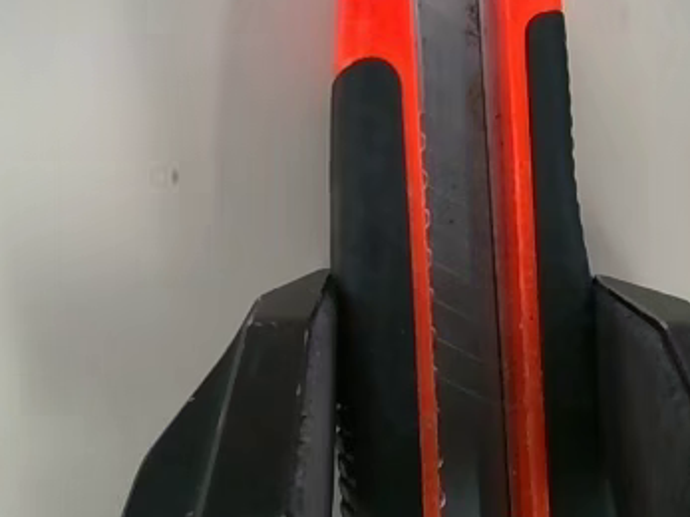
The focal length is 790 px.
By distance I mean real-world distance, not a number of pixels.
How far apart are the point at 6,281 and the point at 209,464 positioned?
48 millimetres

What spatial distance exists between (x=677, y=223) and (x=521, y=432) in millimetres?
35

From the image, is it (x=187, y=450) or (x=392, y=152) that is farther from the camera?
(x=392, y=152)

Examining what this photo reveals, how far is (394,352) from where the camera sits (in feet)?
0.280

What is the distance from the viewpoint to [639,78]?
3.96 inches

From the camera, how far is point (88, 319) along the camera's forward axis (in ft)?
0.328

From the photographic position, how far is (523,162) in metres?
0.092

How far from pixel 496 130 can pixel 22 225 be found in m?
0.060

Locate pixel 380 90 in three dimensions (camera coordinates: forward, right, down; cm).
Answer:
(9.3, 0.4, -2.0)

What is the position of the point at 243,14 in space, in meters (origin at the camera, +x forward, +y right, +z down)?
(0.101, -0.013, -0.031)

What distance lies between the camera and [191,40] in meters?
0.102

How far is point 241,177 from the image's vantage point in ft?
0.326

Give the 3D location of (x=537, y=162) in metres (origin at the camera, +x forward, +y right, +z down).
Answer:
(0.092, 0.023, -0.011)

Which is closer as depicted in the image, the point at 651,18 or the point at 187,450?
the point at 187,450

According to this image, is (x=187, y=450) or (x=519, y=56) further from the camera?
(x=519, y=56)

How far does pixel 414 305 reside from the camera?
87mm

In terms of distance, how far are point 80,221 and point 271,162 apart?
25mm

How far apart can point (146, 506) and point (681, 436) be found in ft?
0.152

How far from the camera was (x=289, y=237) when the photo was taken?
3.84 inches

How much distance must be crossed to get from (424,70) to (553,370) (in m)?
0.041

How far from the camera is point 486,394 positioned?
3.62 inches
